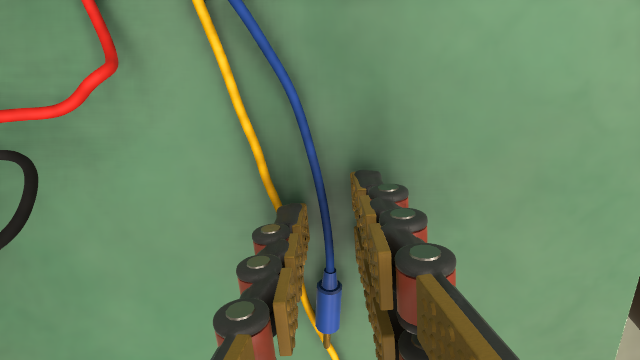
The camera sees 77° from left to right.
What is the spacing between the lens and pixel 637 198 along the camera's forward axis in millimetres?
187

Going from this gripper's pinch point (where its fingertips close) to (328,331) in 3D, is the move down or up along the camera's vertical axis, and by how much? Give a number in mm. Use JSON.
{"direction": "down", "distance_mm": 53}

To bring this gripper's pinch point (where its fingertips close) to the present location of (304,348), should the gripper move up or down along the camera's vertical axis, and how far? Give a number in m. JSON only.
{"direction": "down", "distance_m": 0.072}

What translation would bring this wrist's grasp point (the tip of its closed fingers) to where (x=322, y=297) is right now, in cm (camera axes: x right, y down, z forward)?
(-0.3, 3.4, 2.9)

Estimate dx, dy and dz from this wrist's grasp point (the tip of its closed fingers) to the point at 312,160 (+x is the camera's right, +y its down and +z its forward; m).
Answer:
(-0.008, -0.032, 0.005)

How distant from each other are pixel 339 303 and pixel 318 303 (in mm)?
10

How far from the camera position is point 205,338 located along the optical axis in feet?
0.737

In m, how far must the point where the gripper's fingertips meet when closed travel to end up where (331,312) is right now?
0.053

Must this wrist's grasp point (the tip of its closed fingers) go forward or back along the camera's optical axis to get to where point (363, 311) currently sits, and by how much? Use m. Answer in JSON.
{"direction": "forward", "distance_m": 0.049}

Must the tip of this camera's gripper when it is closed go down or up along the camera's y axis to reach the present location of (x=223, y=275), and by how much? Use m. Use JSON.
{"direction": "down", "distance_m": 0.025}

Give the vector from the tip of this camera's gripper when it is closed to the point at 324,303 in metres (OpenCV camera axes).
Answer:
(-0.002, 0.037, 0.030)

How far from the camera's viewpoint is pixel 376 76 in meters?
0.161

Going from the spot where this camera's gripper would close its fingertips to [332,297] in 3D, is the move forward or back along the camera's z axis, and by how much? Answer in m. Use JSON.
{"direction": "forward", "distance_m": 0.028}

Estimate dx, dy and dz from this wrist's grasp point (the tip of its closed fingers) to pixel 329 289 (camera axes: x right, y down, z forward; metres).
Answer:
(0.000, 0.030, 0.029)

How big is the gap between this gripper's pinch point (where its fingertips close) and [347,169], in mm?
32

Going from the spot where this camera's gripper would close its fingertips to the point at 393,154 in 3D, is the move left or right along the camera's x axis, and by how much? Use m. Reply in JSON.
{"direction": "right", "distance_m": 0.027}

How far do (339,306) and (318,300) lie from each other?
0.037 feet

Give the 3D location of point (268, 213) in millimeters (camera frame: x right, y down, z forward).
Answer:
(-24, 16, 189)

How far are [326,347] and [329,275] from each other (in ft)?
0.164

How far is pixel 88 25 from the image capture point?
0.498 ft
